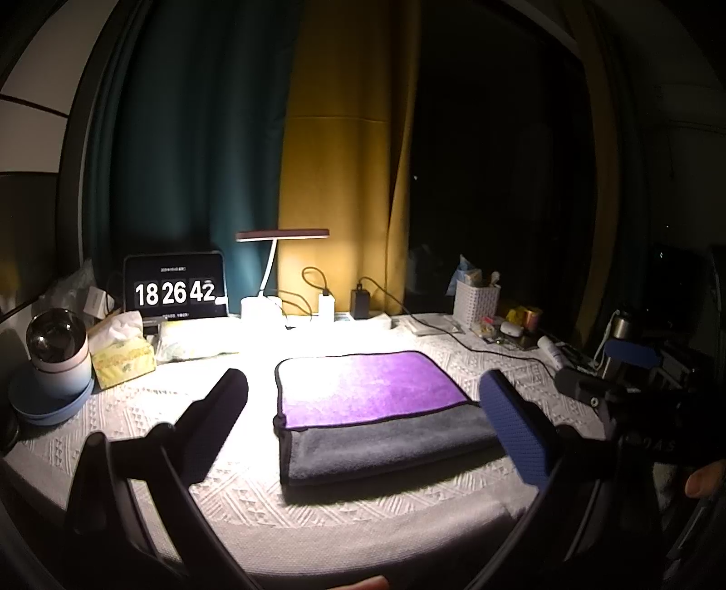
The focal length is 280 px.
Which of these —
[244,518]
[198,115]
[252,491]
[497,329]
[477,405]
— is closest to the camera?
[244,518]

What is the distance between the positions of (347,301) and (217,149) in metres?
0.492

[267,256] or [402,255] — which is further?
[402,255]

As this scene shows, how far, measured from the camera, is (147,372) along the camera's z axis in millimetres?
366

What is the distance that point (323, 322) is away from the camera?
630mm

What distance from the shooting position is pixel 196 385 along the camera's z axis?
1.230 ft

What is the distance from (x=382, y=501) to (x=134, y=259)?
651mm

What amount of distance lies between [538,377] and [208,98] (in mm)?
961

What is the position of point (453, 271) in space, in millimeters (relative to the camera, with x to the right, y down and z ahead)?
(267, -63, 779)

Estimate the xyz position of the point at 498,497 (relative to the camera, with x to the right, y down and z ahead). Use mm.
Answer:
(156, 231, 223)

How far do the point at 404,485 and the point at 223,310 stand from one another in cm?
51.0

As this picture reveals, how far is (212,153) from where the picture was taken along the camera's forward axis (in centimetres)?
51.5

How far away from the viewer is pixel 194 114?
1.558 ft

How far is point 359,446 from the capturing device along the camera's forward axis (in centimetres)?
29.7

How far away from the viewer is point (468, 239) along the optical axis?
772mm

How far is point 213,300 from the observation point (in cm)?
56.3

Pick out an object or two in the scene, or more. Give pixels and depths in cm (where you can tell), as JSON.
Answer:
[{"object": "folded towel", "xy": [372, 404], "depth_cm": 39.5}, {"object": "clock display", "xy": [175, 291], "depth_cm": 51.4}, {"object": "white textured tablecloth", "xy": [150, 418], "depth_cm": 27.7}, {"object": "tissue box", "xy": [123, 359]}, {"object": "lit desk lamp", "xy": [261, 311], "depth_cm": 58.3}]

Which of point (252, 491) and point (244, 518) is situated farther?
point (252, 491)
